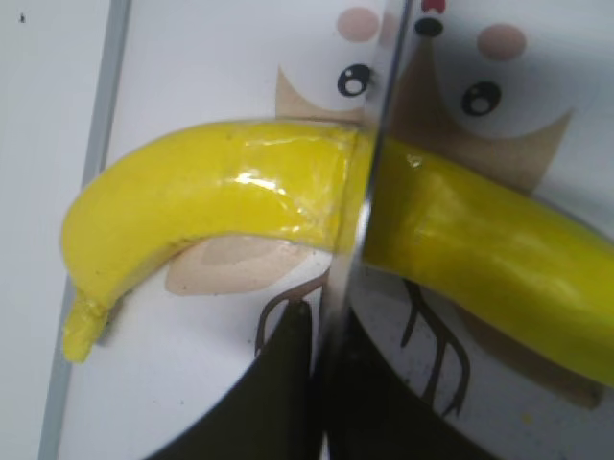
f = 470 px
Question: What's the depth to the spot at pixel (x=489, y=124)? No need to be exact.
Answer: Roughly 0.12m.

Question: Judging from the image, how far is the spot at pixel (x=590, y=325) from the spot at pixel (x=495, y=422)? No need to be exact.
Answer: 0.05m

Question: What's the z-distance of the spot at pixel (x=307, y=296) from the camera? No need to be exact.
Answer: Roughly 0.14m.

Question: So how far away from us is the spot at pixel (x=274, y=55) in this picture? No need to be exact.
Answer: Around 0.13m.

Question: Checking: how far is the spot at pixel (x=495, y=422) from my camera right now? No need to be exact.
Answer: About 0.13m.

Question: distance from camera to the spot at pixel (x=590, y=325)? No need to be exact.
Answer: I'd estimate 0.10m.

Question: Where along the depth axis is the spot at pixel (x=138, y=422), counting from the camera? No need to be exact.
Answer: Looks like 0.15m.

Question: distance camera the spot at pixel (x=344, y=144)
No need to be exact.
Answer: It's roughly 0.10m from the lens.

